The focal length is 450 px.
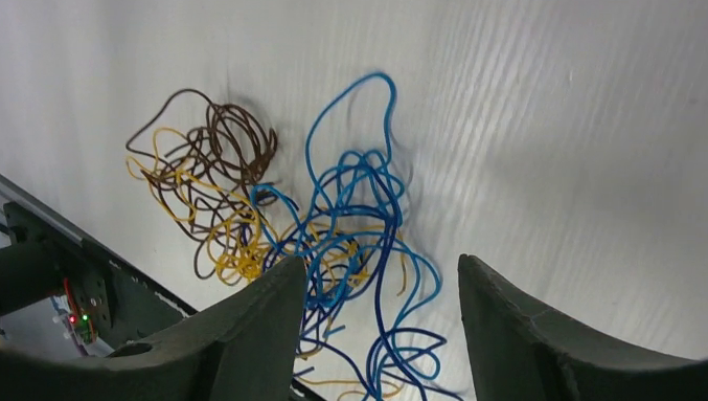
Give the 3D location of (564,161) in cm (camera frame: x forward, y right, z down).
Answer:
(16.9, 8.1, -1.5)

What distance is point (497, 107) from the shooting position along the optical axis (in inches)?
7.02

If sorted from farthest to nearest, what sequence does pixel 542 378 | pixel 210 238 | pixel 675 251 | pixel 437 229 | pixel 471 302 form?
pixel 210 238, pixel 437 229, pixel 675 251, pixel 471 302, pixel 542 378

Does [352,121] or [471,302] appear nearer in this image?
[471,302]

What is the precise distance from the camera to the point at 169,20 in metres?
0.281

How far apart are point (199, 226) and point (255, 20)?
0.151 metres

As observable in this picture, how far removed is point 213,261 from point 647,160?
27.3 centimetres

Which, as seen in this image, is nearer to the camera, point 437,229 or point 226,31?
point 437,229

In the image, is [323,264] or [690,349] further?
[323,264]

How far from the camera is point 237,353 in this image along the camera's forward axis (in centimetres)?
8.4

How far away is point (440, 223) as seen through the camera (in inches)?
8.26

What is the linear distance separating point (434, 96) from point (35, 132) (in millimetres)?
416

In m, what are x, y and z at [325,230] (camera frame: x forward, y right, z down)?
(0.243, -0.015, 0.016)

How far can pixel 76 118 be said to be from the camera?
1.273 ft

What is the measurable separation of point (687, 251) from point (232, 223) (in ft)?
0.781

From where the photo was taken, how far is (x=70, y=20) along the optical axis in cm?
34.7

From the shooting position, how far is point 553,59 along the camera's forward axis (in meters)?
0.161

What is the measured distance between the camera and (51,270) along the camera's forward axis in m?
0.464

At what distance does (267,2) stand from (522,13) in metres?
0.130

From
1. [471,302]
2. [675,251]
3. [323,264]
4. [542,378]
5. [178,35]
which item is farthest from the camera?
[178,35]

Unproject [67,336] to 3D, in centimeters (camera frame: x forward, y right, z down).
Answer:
(55.2, -34.0, 16.2)

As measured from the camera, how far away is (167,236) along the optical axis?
1.176 feet

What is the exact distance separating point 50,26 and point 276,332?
0.374 m
